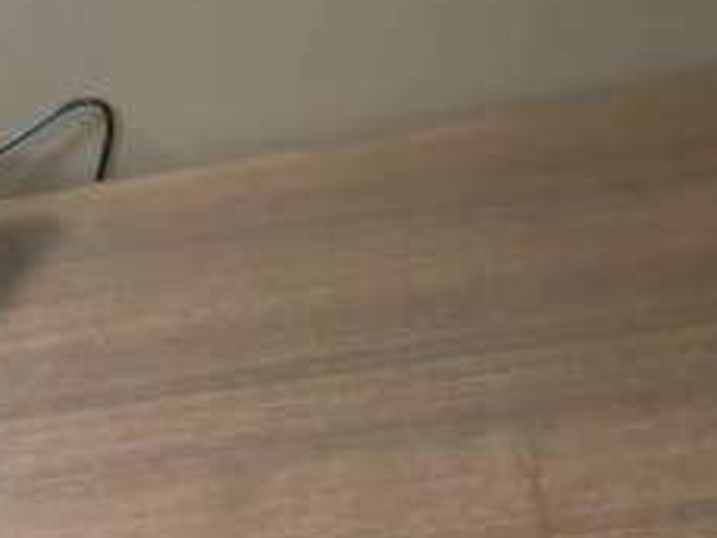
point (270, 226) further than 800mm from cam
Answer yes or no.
No

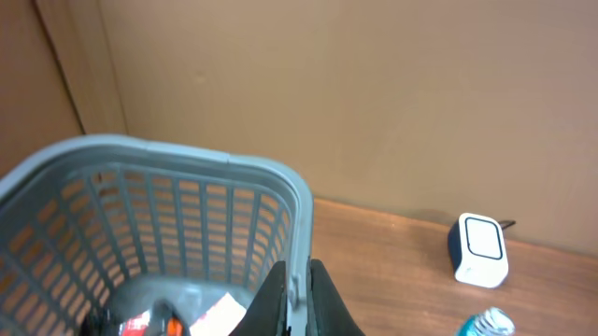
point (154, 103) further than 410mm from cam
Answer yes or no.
Yes

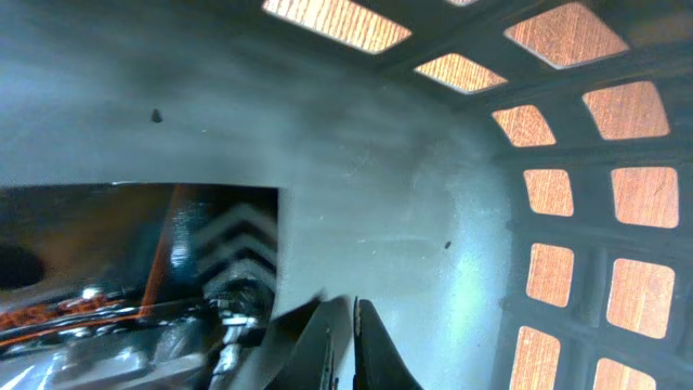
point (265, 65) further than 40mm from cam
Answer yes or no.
Yes

